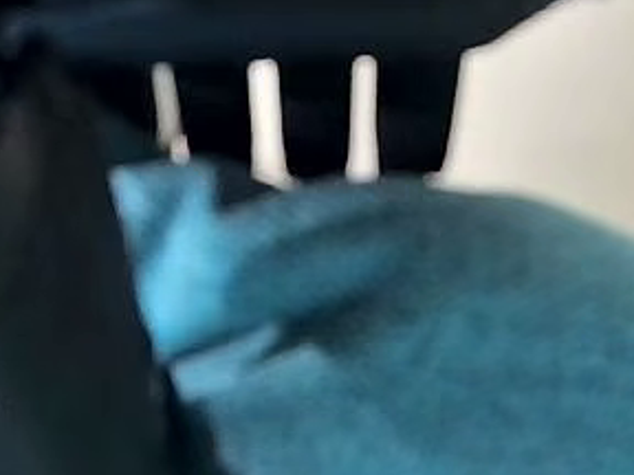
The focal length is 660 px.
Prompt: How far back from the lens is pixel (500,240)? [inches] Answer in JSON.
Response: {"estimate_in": 4.0}

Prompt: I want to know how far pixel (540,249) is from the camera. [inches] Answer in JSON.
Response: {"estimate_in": 4.1}

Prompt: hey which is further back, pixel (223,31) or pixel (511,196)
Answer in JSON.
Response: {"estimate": "pixel (511,196)"}

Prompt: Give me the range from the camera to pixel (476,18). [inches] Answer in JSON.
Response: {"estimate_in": 2.9}

